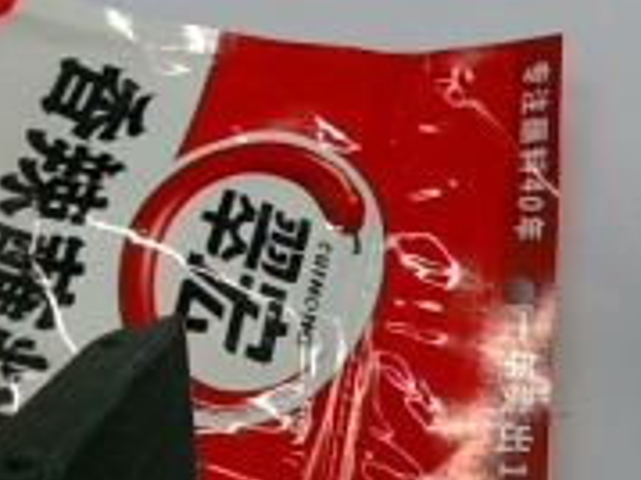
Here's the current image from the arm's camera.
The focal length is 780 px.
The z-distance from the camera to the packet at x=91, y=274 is 7.6 inches.
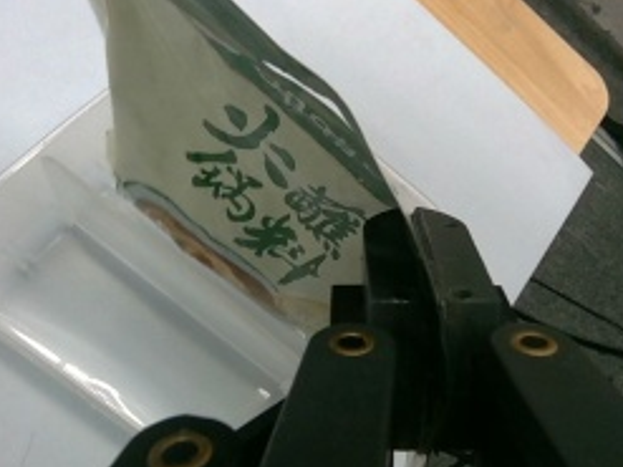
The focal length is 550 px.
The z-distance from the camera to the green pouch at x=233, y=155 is 5.1 inches.
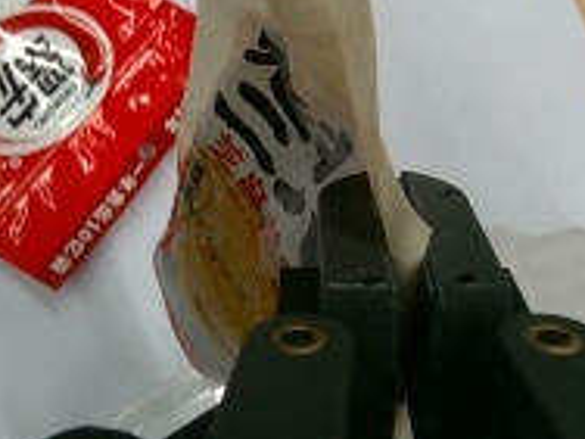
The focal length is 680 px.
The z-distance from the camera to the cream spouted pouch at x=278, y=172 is 4.8 inches.
